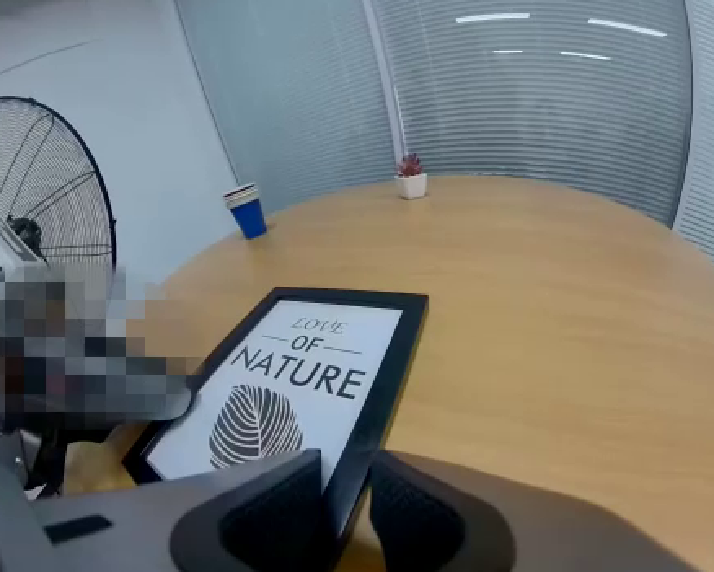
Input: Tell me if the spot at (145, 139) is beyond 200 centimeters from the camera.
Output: No
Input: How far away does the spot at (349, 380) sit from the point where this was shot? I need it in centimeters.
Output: Its depth is about 13.2 centimeters.
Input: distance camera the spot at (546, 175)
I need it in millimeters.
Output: Looks like 768 millimeters.
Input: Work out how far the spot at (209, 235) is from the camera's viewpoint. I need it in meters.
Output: It's roughly 1.450 meters from the lens.
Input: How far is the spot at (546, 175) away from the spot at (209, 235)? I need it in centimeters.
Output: They're about 177.6 centimeters apart.
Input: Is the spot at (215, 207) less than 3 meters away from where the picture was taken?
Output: Yes
